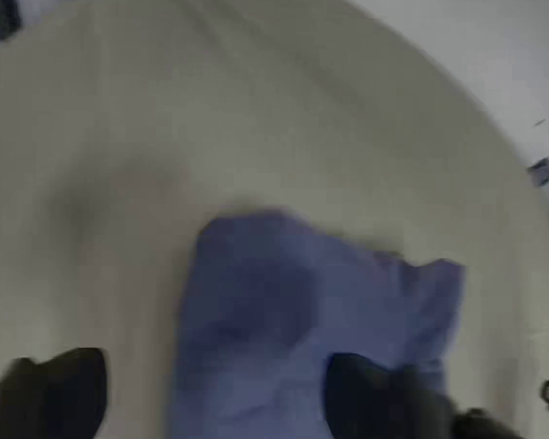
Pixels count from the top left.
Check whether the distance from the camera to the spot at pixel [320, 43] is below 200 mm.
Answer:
Nope.
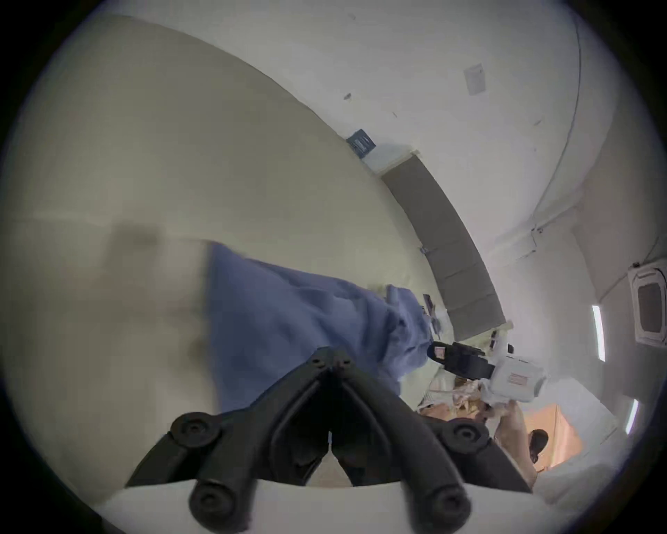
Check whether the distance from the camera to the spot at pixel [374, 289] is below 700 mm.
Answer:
Yep.
